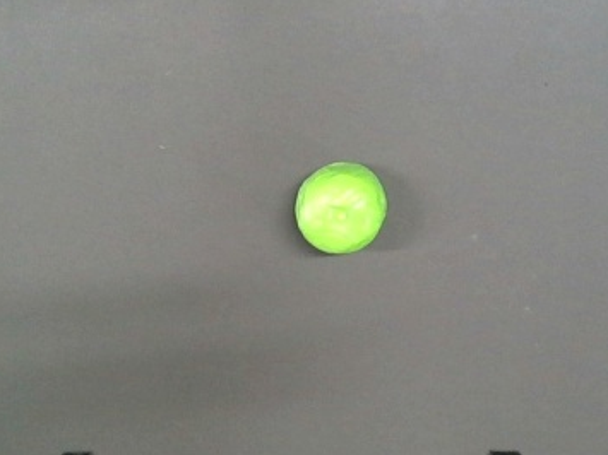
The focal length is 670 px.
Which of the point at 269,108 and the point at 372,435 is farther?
the point at 372,435

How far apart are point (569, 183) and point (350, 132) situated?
0.647ft

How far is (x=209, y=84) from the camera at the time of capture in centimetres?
57.1

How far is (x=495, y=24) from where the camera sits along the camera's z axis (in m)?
0.549

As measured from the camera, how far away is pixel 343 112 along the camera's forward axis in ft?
1.872

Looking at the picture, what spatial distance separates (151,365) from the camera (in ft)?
2.068

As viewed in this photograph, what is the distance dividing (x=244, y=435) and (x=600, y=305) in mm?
357

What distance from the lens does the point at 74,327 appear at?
626 mm

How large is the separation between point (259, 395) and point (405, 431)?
5.69 inches

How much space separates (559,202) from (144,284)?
14.98 inches

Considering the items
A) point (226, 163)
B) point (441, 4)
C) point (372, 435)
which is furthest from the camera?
point (372, 435)

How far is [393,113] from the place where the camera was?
1.867 ft

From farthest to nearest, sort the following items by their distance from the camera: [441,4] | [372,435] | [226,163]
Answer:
[372,435] → [226,163] → [441,4]

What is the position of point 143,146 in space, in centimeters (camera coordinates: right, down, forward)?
(-14.0, -7.1, 58.6)

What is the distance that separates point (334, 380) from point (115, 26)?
0.371 meters

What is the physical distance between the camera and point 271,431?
25.17 inches

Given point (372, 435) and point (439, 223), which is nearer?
point (439, 223)

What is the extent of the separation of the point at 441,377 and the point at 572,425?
13.8cm

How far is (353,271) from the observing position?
601mm

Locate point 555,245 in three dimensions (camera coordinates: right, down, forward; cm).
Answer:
(22.5, 1.6, 58.6)

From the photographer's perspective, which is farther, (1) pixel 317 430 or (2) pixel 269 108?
(1) pixel 317 430

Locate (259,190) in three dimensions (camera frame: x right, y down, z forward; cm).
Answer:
(-3.9, -3.2, 58.9)

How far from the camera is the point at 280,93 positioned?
570 mm
